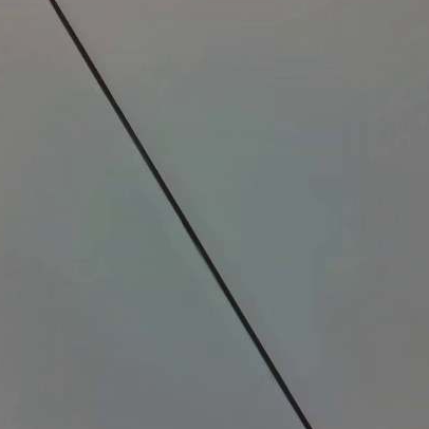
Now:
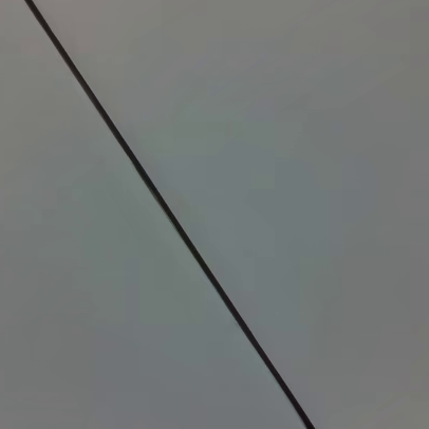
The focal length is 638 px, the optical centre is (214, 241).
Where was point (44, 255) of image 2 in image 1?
[96, 301]
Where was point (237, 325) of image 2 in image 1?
[272, 377]
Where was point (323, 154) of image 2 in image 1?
[360, 220]
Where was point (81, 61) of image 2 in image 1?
[139, 125]
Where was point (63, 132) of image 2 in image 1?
[119, 189]
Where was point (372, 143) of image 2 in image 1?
[406, 211]
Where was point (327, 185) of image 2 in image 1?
[362, 248]
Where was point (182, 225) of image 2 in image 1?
[224, 280]
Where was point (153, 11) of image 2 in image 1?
[206, 82]
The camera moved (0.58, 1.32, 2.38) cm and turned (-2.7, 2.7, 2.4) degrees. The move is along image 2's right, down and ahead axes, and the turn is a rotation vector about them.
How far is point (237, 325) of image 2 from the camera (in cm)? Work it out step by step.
Match in image 1: (272, 377)
Lens distortion: small
Without the rotation = (272, 377) rotated by (2.7, -2.7, -2.4) degrees = (246, 344)
Shift in y = 344 − 325 = 19 px
Pixels from centre = 344 − 241 = 103 px
Depth = (focal length × move down − pixels from centre × move ahead) / shift = (638 × 1.32 − 103 × 2.38) / 19 = (842.16 − 245.14) / 19 = 597.02 / 19 = 31.4 cm
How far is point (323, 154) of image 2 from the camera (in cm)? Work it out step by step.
Match in image 1: (360, 220)
Lens distortion: small
Without the rotation = (360, 220) rotated by (2.7, -2.7, -2.4) degrees = (327, 185)
Shift in y = 185 − 154 = 31 px
Pixels from centre = 185 − 241 = -56 px
Depth = (focal length × move down − pixels from centre × move ahead) / shift = (638 × 1.32 − (-56) × 2.38) / 31 = (842.16 − (-133.28)) / 31 = 975.44 / 31 = 31.5 cm
